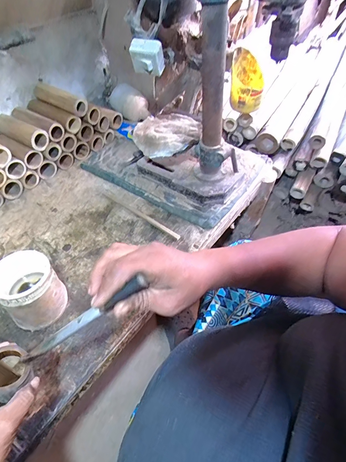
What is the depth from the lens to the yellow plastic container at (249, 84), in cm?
79.4
